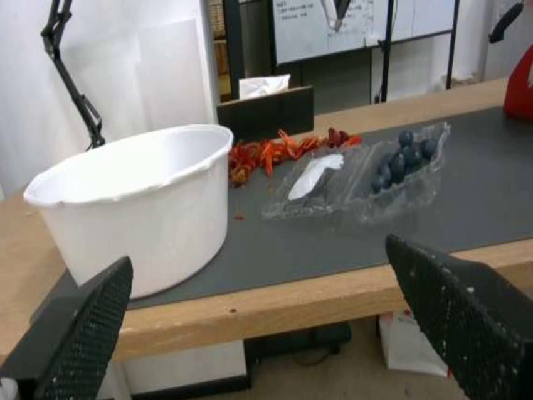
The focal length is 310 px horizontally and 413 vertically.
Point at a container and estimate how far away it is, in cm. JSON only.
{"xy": [143, 196], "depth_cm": 25.9}
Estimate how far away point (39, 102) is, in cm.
83.1
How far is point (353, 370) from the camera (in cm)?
118.2
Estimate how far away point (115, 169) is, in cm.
42.5
